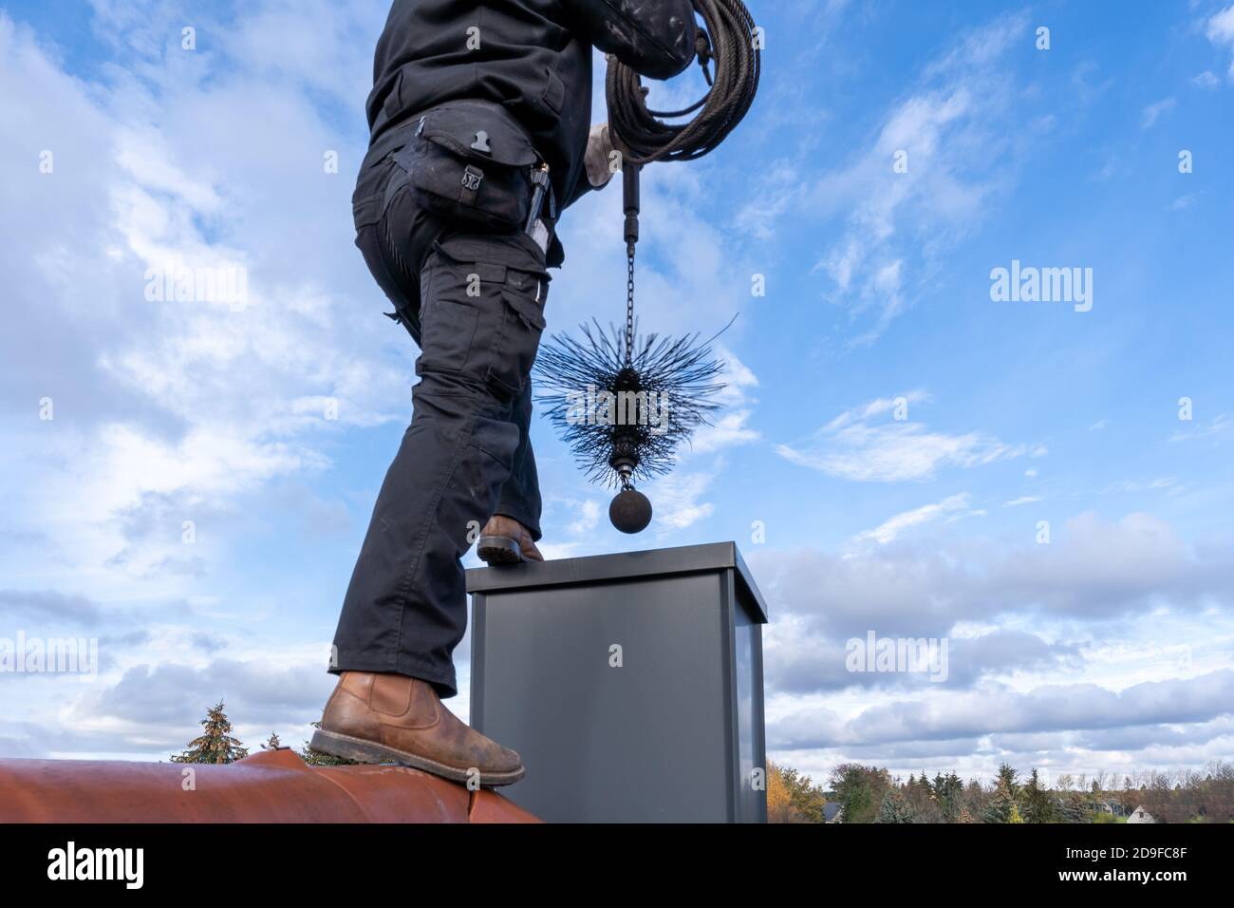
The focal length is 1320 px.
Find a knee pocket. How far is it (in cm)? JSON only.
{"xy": [481, 314], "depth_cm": 188.8}
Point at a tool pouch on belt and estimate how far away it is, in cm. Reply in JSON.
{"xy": [470, 165], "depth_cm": 187.2}
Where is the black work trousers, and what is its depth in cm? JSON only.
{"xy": [444, 428], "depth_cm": 183.8}
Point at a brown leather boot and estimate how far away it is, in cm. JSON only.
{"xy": [407, 731], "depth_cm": 171.9}
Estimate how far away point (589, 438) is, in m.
2.732
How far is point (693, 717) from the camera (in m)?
2.197
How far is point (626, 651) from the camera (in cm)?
229.6
